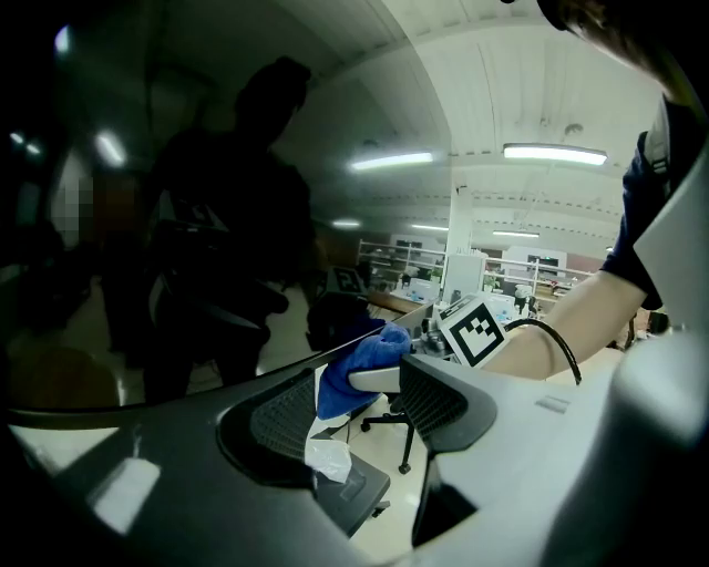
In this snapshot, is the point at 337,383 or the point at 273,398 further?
the point at 337,383

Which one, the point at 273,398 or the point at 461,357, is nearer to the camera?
the point at 273,398

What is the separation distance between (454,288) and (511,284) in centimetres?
273.3

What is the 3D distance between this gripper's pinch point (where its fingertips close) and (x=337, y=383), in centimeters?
11.8

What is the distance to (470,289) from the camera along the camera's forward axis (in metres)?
2.095

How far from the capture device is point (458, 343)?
17.0 cm

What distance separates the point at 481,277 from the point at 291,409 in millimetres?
2646

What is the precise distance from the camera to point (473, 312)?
174 mm

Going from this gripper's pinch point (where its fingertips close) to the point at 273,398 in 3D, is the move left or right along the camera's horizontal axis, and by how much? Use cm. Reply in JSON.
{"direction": "left", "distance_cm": 4.3}

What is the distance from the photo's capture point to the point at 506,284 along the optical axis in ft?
11.324

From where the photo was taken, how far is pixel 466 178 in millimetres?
2365

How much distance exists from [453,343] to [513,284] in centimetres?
497.0

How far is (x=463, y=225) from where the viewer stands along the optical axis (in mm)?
2717

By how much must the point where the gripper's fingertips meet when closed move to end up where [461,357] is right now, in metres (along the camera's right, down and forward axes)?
(0.112, 0.038, 0.055)

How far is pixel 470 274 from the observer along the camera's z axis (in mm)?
2143

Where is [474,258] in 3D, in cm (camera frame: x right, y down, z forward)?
(171.1, -29.7, 214.7)

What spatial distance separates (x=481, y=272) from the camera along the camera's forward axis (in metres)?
2.045

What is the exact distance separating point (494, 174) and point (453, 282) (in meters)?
1.939

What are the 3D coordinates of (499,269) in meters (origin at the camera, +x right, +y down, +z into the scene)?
(3.982, -0.259, 3.884)

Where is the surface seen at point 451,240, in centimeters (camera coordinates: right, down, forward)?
(161.8, -65.8, 263.3)

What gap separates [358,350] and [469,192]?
3.743 m

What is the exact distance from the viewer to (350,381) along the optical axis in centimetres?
18.3

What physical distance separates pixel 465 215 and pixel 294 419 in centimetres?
362.4
